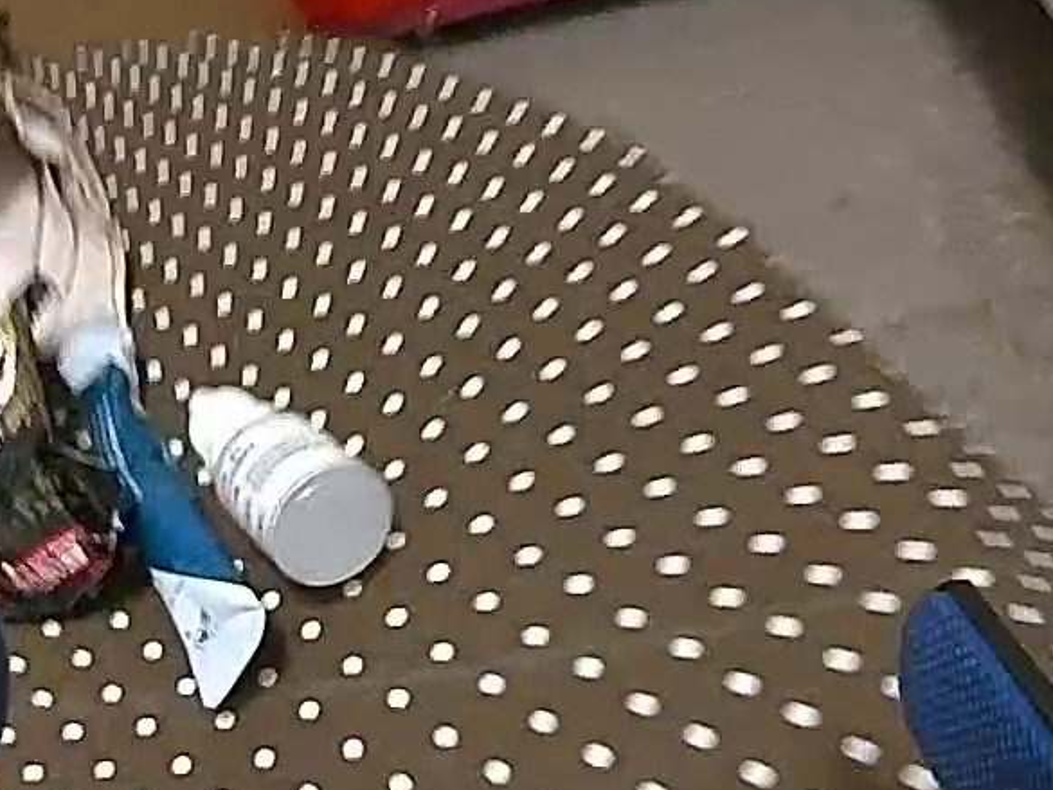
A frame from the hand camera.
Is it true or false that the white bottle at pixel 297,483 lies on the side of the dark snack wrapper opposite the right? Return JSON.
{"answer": "false"}

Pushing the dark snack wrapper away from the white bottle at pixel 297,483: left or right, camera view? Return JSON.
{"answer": "left"}

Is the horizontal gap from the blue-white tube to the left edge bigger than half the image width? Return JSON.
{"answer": "no"}

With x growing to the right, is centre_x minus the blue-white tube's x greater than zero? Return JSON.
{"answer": "yes"}

